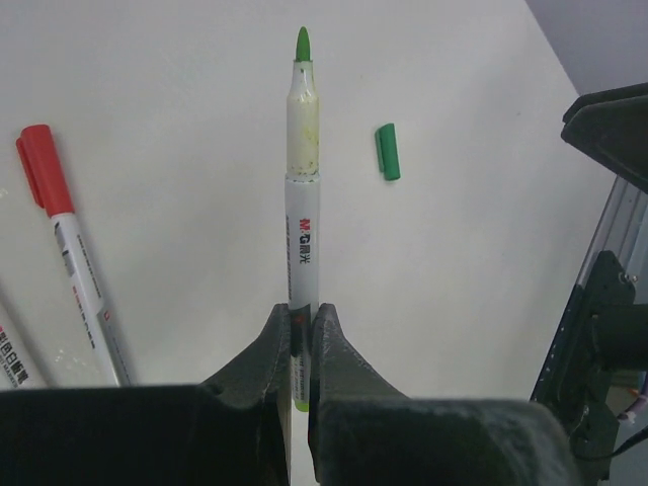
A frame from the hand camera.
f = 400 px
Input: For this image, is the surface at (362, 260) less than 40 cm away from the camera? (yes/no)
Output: Yes
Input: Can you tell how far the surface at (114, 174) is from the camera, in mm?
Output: The camera is 196 mm from the surface at (114, 174).
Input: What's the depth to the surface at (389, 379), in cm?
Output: The depth is 26.6 cm.
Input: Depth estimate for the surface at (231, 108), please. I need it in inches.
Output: Its depth is about 9.3 in.
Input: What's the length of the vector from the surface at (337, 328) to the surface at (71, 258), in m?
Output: The distance is about 0.130 m.
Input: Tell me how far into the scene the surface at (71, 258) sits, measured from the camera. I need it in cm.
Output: The depth is 17.4 cm.
